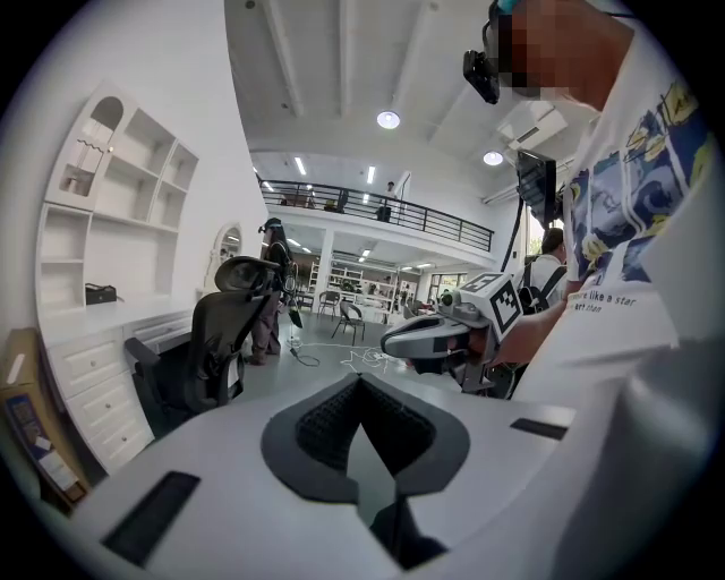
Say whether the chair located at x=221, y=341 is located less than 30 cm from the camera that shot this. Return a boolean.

false

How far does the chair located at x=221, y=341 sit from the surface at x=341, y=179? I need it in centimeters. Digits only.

797.1

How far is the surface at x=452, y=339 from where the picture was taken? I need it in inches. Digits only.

7.6

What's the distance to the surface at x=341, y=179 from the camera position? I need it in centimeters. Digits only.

682.0

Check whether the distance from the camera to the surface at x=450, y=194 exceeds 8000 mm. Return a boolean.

false

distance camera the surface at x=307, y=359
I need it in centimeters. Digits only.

209.0

